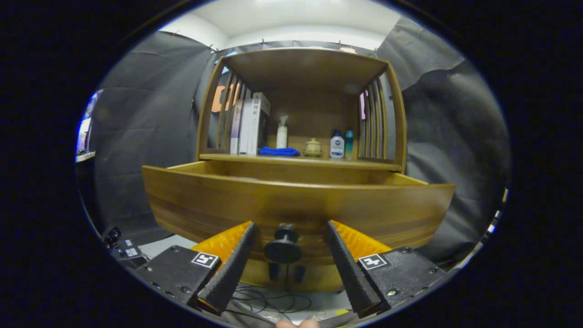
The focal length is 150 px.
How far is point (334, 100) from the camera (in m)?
0.623
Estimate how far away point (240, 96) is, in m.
0.514
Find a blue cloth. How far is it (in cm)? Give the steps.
Position in the image: (282, 151)
Endpoints: (259, 150), (298, 152)
Span in pixels = sqrt((298 - 259)^2 + (152 - 150)^2) = 39 px
Physical span ≈ 14.4 cm
Distance = focal length * physical span / span in pixels = 150 * 14.4 / 39 = 55.4 cm
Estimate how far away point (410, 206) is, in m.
0.137
